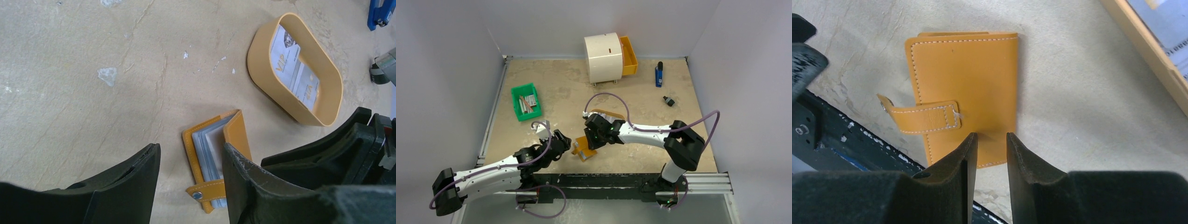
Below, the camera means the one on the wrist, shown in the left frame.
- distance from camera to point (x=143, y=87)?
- Looks like 20 centimetres.
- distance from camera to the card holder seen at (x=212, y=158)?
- Looks like 21 centimetres.
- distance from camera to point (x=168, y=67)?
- Looks like 21 centimetres.
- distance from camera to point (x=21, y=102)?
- Looks like 15 centimetres.
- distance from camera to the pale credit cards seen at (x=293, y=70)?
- Looks like 30 centimetres.
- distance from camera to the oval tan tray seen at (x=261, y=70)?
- Looks like 25 centimetres.
